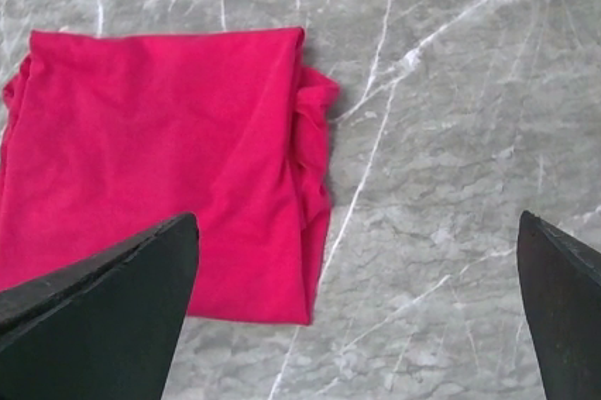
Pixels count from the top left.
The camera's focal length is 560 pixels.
Operator: How far does the TCP still need to travel forward to reach the level of the red cloth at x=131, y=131? Report lengths in millimetres. A rough figure will do.
Robot: 199 millimeters
Operator: Left of the end effector or right of it, where's the red cloth?
Robot: Left
